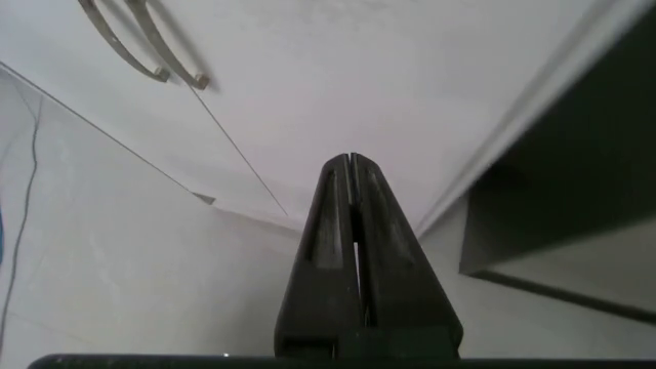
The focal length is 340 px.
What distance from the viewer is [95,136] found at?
1.196 m

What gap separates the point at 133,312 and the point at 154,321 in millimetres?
71

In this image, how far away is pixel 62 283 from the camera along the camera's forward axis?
1010 millimetres

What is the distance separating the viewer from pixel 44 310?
98.6 centimetres

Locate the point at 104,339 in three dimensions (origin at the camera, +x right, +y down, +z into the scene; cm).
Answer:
(-62.4, 43.8, 94.0)

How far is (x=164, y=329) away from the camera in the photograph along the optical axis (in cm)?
93.7

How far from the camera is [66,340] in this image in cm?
94.8

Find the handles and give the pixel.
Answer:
[157,40]

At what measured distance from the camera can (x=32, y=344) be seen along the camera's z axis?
0.953m

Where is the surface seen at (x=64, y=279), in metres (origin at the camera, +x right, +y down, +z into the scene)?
(-0.793, 0.288, 1.013)

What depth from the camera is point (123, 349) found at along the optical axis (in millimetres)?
923

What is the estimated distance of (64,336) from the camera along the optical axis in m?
0.953

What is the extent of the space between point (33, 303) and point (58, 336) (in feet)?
0.459
